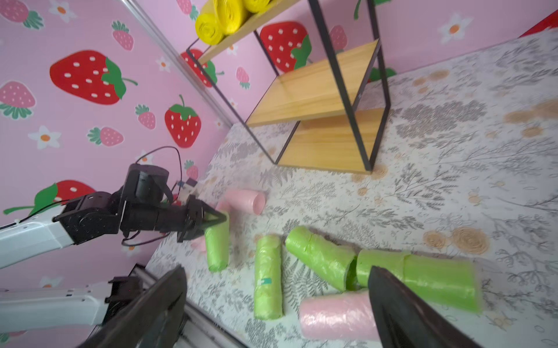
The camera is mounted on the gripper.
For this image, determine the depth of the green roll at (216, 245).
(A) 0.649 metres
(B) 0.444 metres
B
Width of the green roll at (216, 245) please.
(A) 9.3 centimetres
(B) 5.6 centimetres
B
